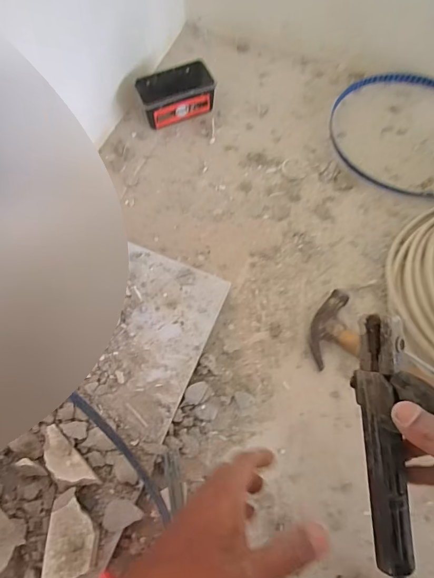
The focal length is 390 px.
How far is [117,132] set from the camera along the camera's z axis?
73.3 centimetres

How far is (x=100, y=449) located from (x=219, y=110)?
617 millimetres

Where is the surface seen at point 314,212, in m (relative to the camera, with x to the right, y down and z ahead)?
(0.164, -0.128, 0.655)

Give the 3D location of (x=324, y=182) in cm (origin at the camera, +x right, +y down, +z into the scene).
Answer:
(18.6, -18.4, 67.4)

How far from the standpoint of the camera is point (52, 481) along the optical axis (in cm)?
45.5

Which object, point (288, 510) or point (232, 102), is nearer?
point (288, 510)

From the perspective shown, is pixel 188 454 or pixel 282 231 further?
pixel 282 231

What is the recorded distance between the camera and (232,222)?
2.132ft

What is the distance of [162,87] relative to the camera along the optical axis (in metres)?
0.728

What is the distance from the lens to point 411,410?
0.871 ft

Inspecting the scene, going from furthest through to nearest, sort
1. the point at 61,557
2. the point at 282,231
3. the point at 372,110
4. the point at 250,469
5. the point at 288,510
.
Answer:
the point at 372,110
the point at 282,231
the point at 288,510
the point at 61,557
the point at 250,469

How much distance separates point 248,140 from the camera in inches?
28.36

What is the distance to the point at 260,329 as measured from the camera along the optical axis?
22.76 inches

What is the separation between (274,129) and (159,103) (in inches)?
8.45

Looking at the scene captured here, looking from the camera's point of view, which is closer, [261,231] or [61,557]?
[61,557]

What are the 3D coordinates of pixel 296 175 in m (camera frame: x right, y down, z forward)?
(0.139, -0.199, 0.683)

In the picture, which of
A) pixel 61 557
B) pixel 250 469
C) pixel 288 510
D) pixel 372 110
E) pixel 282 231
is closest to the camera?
pixel 250 469

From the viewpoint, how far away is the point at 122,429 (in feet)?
1.612

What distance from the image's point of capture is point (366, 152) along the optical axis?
70.5cm

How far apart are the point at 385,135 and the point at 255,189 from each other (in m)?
0.273

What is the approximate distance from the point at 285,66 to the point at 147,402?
706mm

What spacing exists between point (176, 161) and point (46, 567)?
2.004ft

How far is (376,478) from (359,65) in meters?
0.781
